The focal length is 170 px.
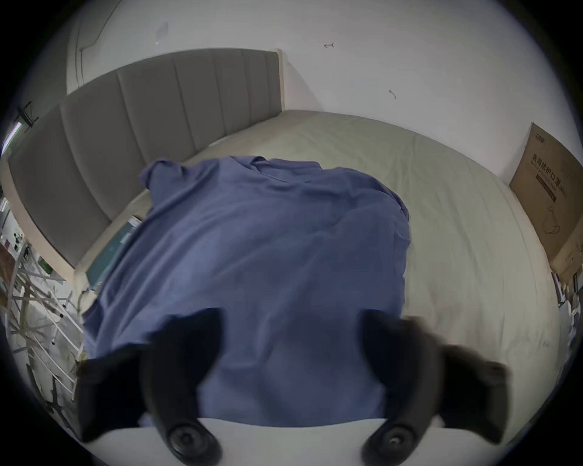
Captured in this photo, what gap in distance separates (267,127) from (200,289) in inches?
23.19

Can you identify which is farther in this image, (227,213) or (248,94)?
(248,94)

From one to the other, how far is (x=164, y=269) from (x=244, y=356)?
14.2 centimetres

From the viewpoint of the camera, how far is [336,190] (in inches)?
9.16

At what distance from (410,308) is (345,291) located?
7.8 centimetres

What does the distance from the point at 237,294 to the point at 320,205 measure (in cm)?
15.3

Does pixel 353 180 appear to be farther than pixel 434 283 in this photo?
Yes

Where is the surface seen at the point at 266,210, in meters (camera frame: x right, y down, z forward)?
(-0.035, -0.033, 0.234)

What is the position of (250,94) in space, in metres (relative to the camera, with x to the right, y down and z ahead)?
(-0.165, -0.564, 0.534)

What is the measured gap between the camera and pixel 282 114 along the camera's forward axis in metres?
0.720

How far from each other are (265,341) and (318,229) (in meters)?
0.138

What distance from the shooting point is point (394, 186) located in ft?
0.925

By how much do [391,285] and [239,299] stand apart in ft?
0.509

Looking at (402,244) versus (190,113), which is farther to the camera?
(190,113)

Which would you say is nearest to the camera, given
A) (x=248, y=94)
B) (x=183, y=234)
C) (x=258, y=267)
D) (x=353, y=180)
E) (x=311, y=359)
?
(x=311, y=359)

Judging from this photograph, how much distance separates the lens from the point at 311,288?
160 millimetres

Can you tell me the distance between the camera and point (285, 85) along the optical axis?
0.723 m

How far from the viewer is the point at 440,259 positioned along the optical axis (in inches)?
6.99

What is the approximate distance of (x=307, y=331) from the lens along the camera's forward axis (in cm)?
13.4

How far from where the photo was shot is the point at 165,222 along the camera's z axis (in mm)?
221

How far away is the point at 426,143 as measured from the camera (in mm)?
509

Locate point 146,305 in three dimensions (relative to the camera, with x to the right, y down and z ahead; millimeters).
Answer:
(-173, 85, 146)

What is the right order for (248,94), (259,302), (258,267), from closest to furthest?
1. (259,302)
2. (258,267)
3. (248,94)
